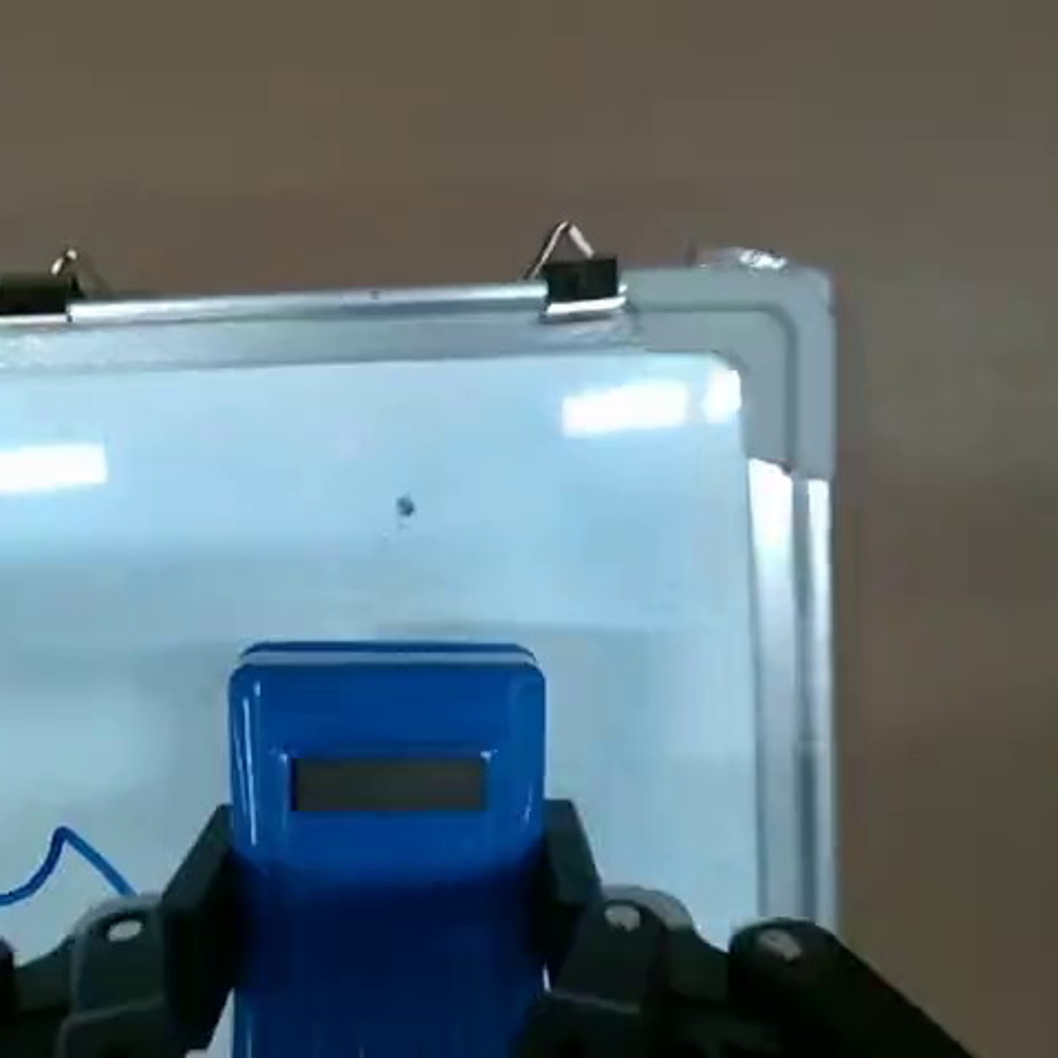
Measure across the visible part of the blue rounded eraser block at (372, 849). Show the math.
Real size ≈ 4.8 cm
Edges: (234, 849), (538, 849)
Size in the image = 538 − 234 = 304 px
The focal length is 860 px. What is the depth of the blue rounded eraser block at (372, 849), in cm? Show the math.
Distance = focal length × real size / size in the image = 860 × 4.8 / 304 = 13.6 cm
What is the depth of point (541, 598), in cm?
19.0
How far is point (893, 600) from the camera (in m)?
0.201
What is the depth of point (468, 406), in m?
0.189
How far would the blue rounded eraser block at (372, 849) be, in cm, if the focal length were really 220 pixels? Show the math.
Distance = focal length × real size / size in the image = 220 × 4.8 / 304 = 3.5 cm
